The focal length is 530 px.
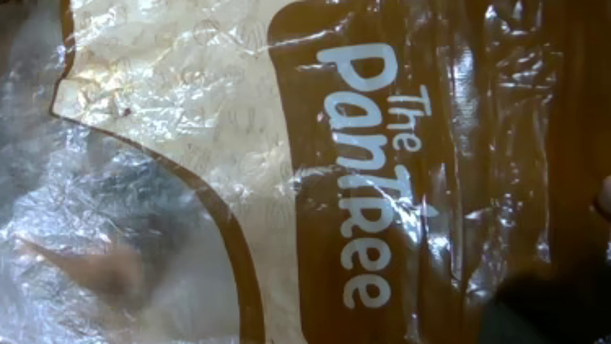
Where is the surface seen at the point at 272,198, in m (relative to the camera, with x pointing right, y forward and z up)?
(-0.007, 0.112, -0.005)

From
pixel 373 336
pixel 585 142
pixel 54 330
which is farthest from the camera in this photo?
pixel 54 330

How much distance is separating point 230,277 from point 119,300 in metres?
0.032

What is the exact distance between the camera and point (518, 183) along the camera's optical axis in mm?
95

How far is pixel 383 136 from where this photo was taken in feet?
0.335

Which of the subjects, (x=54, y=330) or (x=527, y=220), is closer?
(x=527, y=220)

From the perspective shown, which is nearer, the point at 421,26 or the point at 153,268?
the point at 421,26

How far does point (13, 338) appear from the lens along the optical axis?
13.9 centimetres

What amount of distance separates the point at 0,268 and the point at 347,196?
0.097m

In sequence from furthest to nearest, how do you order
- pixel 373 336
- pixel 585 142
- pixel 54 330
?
1. pixel 54 330
2. pixel 373 336
3. pixel 585 142

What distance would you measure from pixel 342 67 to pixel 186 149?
3.9cm

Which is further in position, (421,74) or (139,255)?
(139,255)

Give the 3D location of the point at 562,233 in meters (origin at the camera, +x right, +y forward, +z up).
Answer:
(0.042, 0.095, -0.010)

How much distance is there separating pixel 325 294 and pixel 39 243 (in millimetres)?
75

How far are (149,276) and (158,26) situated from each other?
0.191ft

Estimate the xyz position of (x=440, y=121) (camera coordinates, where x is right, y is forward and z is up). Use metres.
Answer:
(0.024, 0.097, 0.009)

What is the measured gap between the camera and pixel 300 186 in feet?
0.359

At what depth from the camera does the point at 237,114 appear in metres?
0.112

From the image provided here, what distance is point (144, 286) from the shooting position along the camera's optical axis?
0.125 m

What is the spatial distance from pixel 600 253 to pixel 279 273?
5.8 cm

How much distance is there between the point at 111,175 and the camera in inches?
4.81

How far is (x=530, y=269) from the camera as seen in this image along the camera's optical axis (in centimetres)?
9.8

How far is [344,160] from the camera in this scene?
0.106 metres
